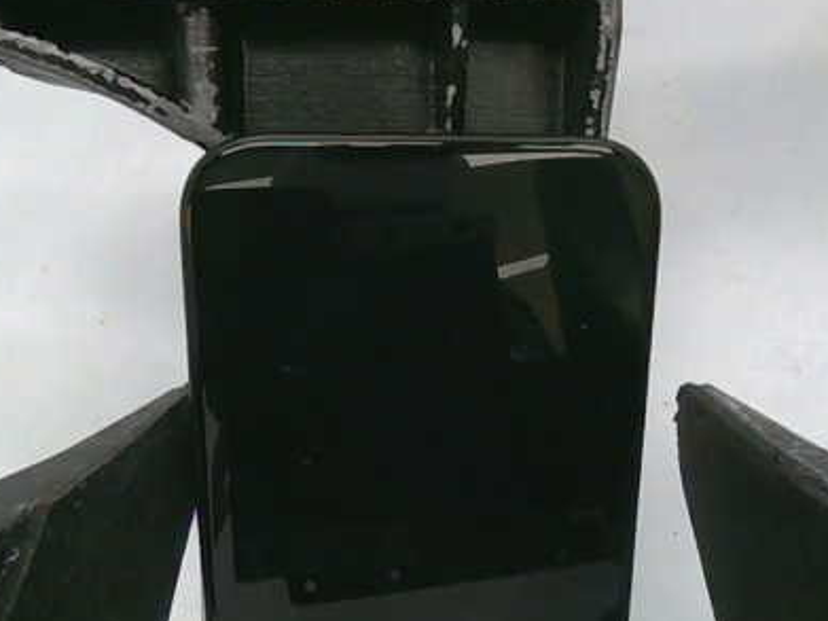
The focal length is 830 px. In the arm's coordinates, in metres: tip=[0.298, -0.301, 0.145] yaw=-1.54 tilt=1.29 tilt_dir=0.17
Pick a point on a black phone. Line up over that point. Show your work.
Black phone: at (422, 314)
Spot straight below the gripper: (439, 399)
Offset right in the image ≈ 0.012 m (as if seen from straight overhead; perspective puts the point's pixel left of the landing spot)
Offset up in the image ≈ 0.004 m
Image right, in the arm's axes = (cos(yaw), sin(yaw)) = (cos(-1.54), sin(-1.54)) = (0.031, -1.000)
Image up, in the arm's axes = (-sin(yaw), cos(yaw)) = (1.000, 0.031)
Move = offset right × image right + offset up × image up = 0.012 × (0.031, -1.000) + 0.004 × (1.000, 0.031) = (0.004, -0.012) m
Target = tip + move = (0.298, -0.301) + (0.004, -0.012) = (0.302, -0.313) m
Length of the move = √(0.004² + (-0.012)²) = 0.013 m
Lined up already (within 0.02 m)? 0.013 < 0.02, so yes
